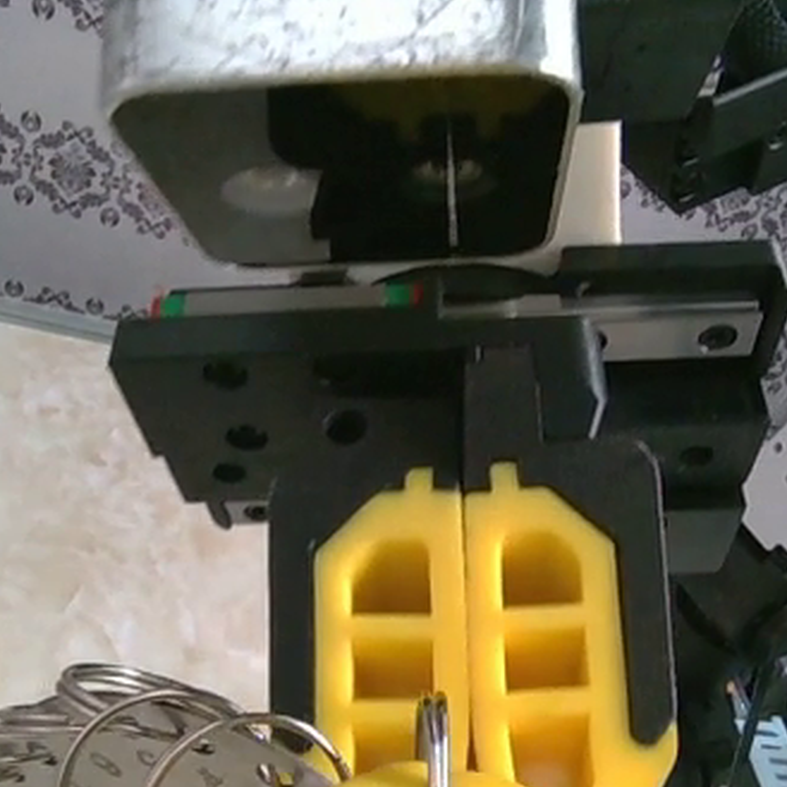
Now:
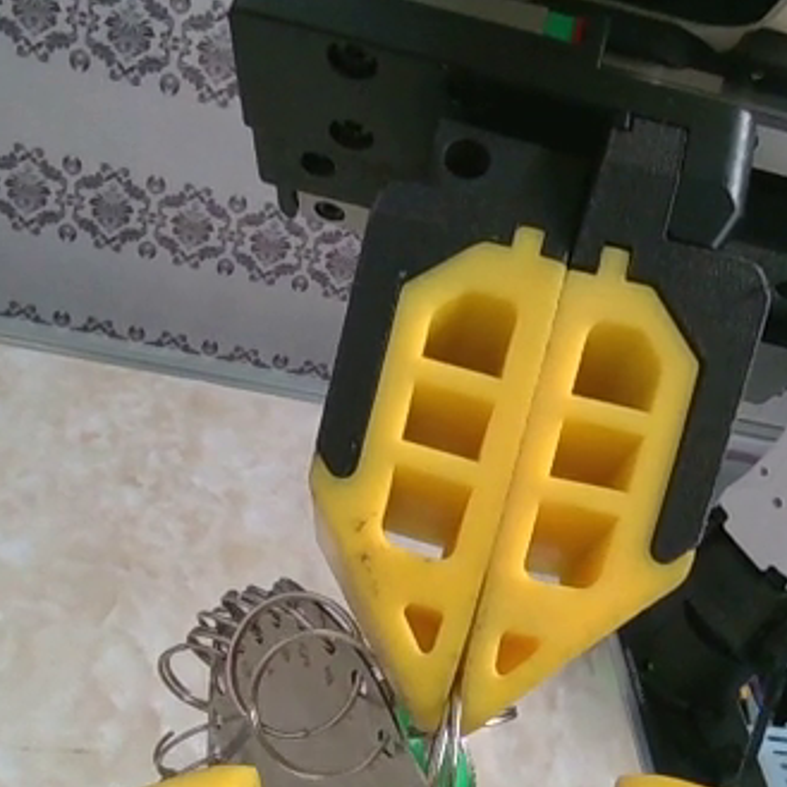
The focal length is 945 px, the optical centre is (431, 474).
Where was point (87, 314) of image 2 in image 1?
[42, 284]
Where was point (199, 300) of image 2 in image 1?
[164, 272]
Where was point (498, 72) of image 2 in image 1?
moved
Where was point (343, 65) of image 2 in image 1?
moved
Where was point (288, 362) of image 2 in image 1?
hidden
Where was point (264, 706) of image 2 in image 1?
moved
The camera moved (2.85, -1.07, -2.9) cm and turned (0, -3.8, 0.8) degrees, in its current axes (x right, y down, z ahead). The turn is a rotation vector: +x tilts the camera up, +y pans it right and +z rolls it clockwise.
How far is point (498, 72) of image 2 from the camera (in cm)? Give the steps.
In image 1: it moved, so can't triangulate
Estimated depth ≈ 12.2 cm
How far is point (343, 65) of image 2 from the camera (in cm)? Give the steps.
In image 1: it moved, so can't triangulate
Estimated depth ≈ 12.9 cm
